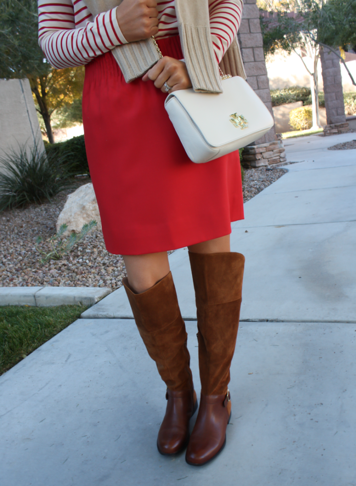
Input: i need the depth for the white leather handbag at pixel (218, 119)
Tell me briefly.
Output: It's 1.26 m away.
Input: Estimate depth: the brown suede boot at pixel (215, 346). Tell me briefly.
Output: 1.44 m or so.
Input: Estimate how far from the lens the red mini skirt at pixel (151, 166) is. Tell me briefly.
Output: It's 1.31 m away.
